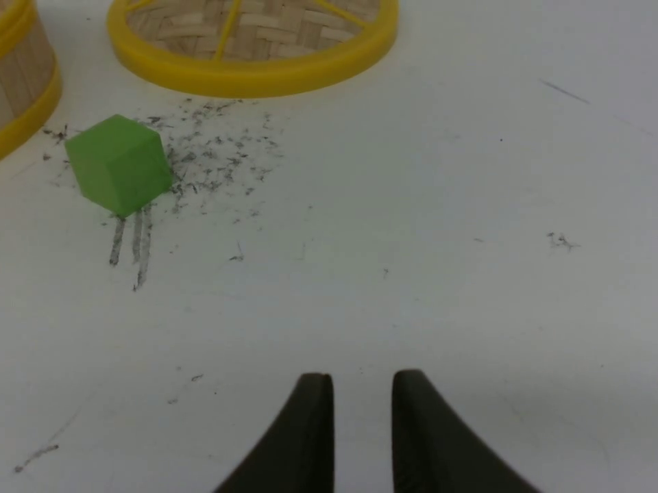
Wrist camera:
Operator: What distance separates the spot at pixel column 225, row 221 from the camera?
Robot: It's roughly 33.3 cm from the lens.
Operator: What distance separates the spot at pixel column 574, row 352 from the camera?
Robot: It's roughly 26.6 cm from the lens.
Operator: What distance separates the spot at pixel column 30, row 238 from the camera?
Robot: It's roughly 32.5 cm from the lens.
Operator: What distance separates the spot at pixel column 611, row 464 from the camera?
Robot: It's roughly 22.8 cm from the lens.
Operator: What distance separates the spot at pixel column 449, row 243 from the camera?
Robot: It's roughly 31.8 cm from the lens.
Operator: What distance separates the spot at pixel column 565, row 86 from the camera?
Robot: It's roughly 43.0 cm from the lens.
